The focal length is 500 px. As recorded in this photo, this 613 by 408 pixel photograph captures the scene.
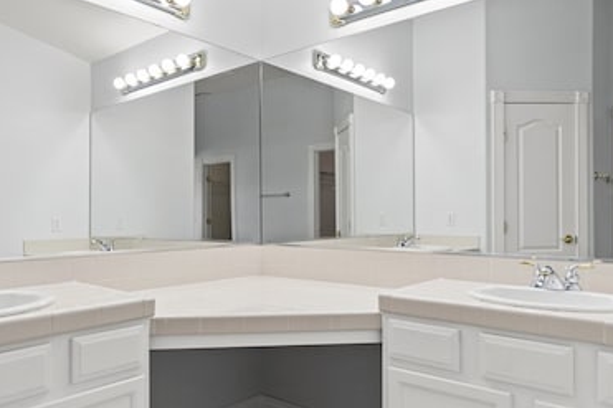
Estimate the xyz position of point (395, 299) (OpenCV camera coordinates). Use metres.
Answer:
(0.29, 0.32, 1.70)

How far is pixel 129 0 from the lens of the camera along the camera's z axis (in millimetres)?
2159

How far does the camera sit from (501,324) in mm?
1499

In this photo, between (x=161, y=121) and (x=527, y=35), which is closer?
(x=527, y=35)

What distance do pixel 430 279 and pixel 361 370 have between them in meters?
0.59

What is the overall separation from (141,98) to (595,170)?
191 cm

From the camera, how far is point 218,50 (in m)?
2.64

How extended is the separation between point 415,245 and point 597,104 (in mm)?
866

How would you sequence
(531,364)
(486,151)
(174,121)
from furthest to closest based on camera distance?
1. (174,121)
2. (486,151)
3. (531,364)

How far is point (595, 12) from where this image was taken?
6.35 ft

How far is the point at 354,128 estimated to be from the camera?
8.43ft

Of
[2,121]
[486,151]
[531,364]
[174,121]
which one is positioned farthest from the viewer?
[174,121]

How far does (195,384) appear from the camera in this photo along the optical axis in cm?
248

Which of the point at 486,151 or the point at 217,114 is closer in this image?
the point at 486,151

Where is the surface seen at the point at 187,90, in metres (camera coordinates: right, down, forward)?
(-0.62, -0.59, 2.55)

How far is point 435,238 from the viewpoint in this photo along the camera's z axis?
88.2 inches

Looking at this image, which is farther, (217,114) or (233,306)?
(217,114)

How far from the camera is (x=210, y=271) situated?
2539mm

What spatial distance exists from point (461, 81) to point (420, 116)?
0.73 feet

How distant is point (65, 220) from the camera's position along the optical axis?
200cm

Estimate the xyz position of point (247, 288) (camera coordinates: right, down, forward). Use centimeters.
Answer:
(-28, 39, 233)

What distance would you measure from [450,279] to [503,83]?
82 centimetres

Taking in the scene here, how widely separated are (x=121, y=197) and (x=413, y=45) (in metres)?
1.50
